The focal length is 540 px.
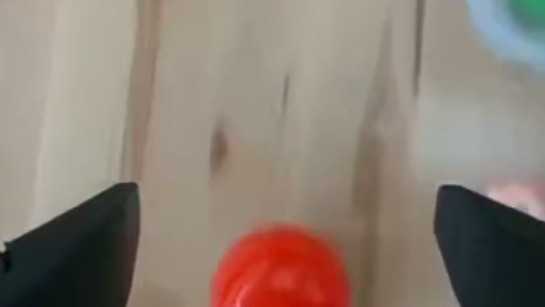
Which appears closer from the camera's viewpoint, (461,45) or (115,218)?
(115,218)

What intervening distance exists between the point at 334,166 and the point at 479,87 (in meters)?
0.08

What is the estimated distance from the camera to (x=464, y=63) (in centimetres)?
25.5

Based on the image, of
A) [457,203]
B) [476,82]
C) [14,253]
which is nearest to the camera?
[14,253]

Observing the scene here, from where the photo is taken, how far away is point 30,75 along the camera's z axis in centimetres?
29.0

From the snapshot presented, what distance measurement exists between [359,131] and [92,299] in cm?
19.6

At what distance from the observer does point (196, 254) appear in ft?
0.89

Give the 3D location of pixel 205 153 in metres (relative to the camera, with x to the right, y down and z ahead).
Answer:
(-0.035, 0.000, 0.273)

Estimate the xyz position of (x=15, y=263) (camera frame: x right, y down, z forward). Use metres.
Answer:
(-0.034, 0.014, 0.069)

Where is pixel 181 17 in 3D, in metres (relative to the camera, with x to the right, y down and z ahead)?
(-0.049, -0.073, 0.281)

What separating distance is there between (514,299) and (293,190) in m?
0.18

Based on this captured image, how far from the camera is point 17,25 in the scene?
294 millimetres

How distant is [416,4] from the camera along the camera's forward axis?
0.26 m

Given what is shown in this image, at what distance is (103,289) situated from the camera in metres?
0.09

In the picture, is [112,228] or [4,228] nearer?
[112,228]

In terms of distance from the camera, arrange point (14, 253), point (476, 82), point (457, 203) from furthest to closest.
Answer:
point (476, 82), point (457, 203), point (14, 253)

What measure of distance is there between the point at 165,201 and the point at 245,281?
0.06 metres

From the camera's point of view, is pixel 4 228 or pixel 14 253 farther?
pixel 4 228

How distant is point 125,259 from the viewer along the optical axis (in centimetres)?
9.6

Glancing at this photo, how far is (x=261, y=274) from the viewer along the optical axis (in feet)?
0.78

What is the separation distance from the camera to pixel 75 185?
0.924 feet

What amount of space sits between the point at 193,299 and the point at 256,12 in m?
0.15

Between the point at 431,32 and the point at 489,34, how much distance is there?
2.6 centimetres
